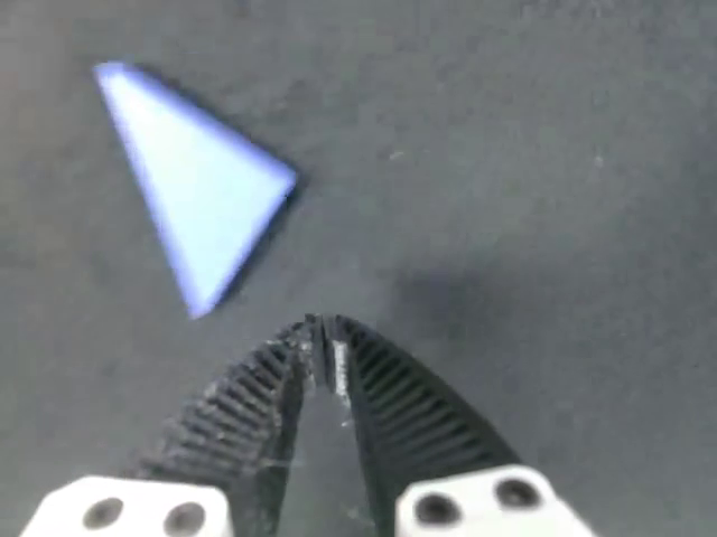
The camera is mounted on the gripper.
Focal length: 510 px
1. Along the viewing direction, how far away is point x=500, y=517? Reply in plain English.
Maybe 72 millimetres.
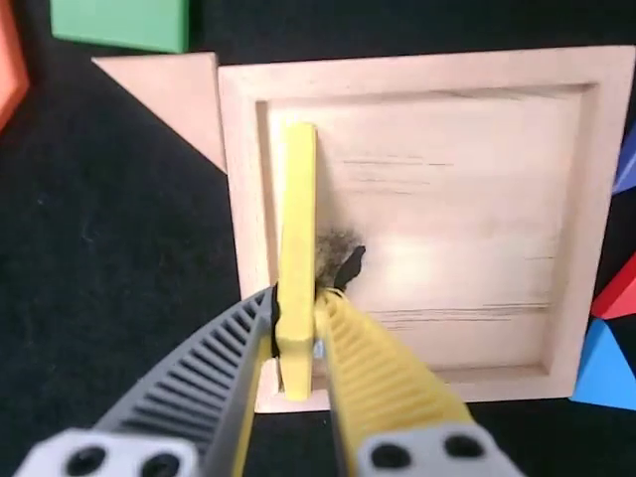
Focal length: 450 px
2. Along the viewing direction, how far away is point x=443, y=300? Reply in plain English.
Maybe 155 millimetres.
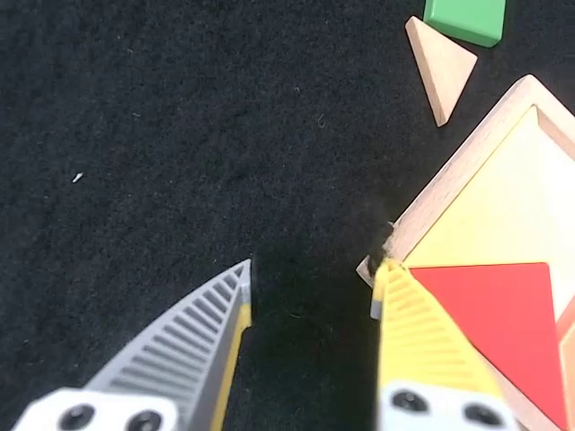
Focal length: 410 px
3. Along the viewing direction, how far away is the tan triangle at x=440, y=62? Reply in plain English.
Maybe 178 millimetres.
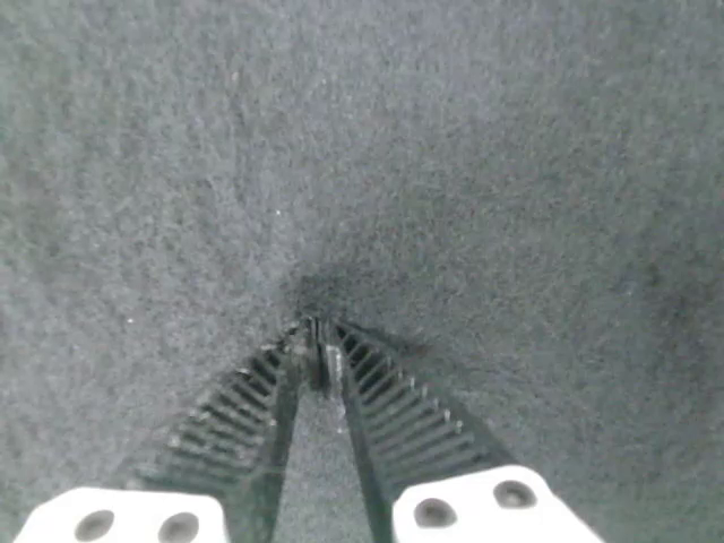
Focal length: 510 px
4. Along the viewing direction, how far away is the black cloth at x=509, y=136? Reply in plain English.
Maybe 122 millimetres.
